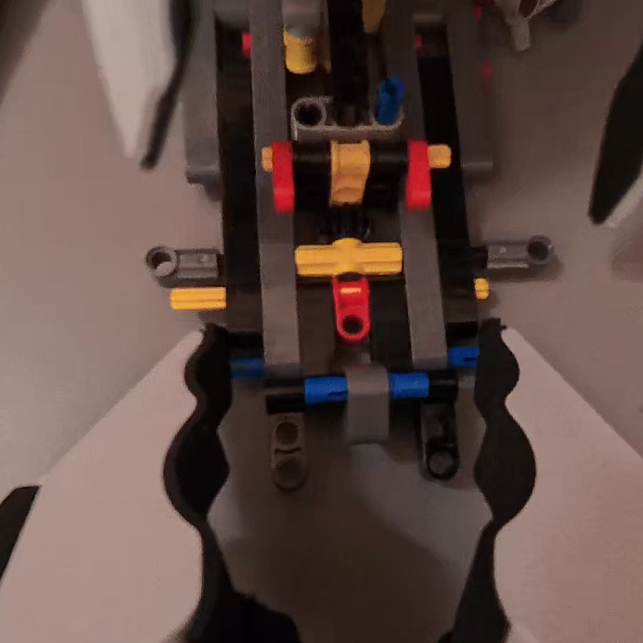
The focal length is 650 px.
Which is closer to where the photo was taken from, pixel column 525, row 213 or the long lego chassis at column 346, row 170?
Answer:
The long lego chassis at column 346, row 170.
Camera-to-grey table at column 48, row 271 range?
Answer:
Approx. 15.9 cm.
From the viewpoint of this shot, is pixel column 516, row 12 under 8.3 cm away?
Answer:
No.
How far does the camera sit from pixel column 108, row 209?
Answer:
Approx. 16.4 cm.
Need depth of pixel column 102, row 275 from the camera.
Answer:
Approx. 15.9 cm.
